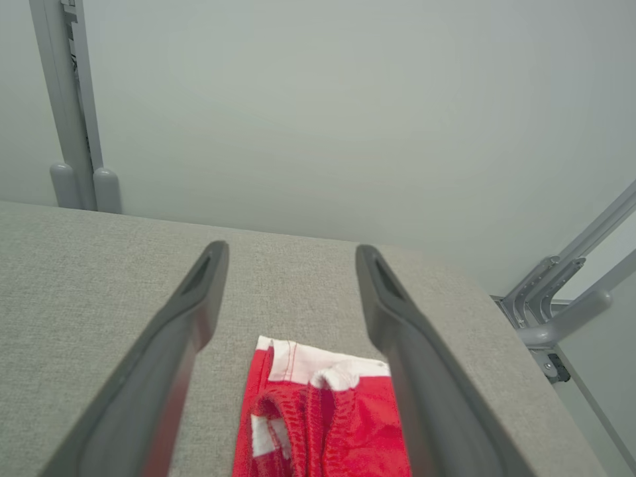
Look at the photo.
**Estimate depth: the cloth at 322,418. Use centimeters. Reply in plain English.**
Looks like 18.7 centimeters.

**how about the point at 585,93, is it farther than 110 centimeters from the camera
True or false?**
false

**What's the length of the vector from the point at 338,309 to the cloth at 322,418 in centimeters? Reply in plain English.**
Best guess: 12.2 centimeters.

**which is nearer, the point at 483,233 or the point at 338,309
Reply in plain English.**
The point at 338,309, by the look of it.

**How far does the point at 605,408 lie from the point of view of this shot in centimeters? Reply in plain English.**
Maybe 65.5 centimeters.

**Distance from camera: which is greater, the point at 471,306 or the point at 342,173? Reply in plain English.**
The point at 342,173 is farther.

**How far away does the point at 104,222 sit from the point where this was shot in centimeters? Reply in plain English.**
It's about 30.6 centimeters away.

